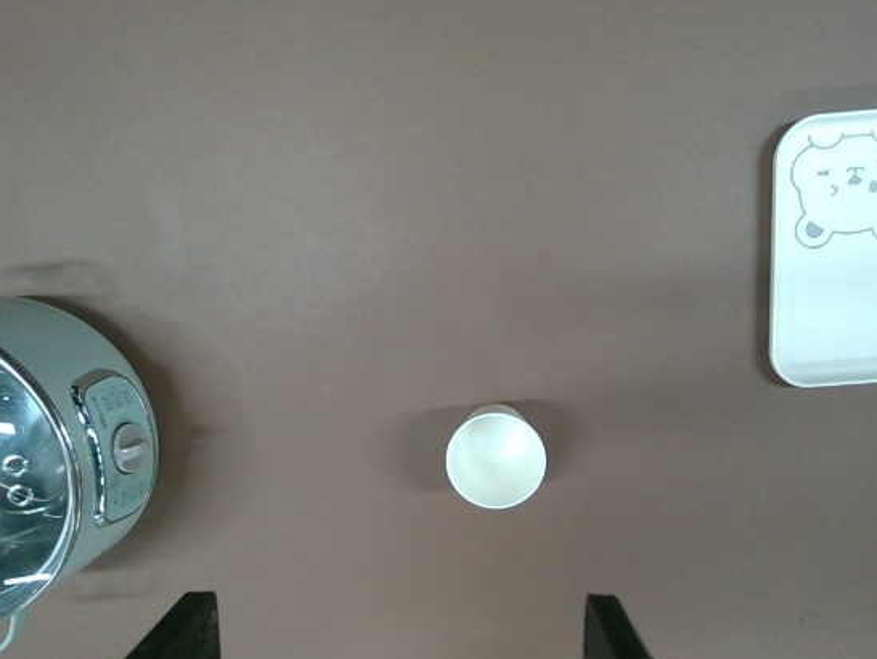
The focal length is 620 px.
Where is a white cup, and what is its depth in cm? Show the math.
Position in the image: (493, 454)
Endpoints: (461, 425), (531, 495)
Size in pixels = sqrt((531 - 461)^2 + (495 - 425)^2) = 99 px
True size ≈ 7.6 cm
Depth = focal length * true size / size in pixels = 620 * 7.6 / 99 = 47.6 cm
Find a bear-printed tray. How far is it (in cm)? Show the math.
Position in the image: (861, 177)
Endpoints: (860, 111), (860, 381)
Size in pixels = 381 - 111 = 270 px
True size ≈ 22.1 cm
Depth = focal length * true size / size in pixels = 620 * 22.1 / 270 = 50.7 cm
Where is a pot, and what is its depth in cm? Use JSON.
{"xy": [55, 394], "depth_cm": 44.5}
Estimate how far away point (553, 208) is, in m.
0.523
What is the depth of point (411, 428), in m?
0.564
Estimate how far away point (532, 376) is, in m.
0.551
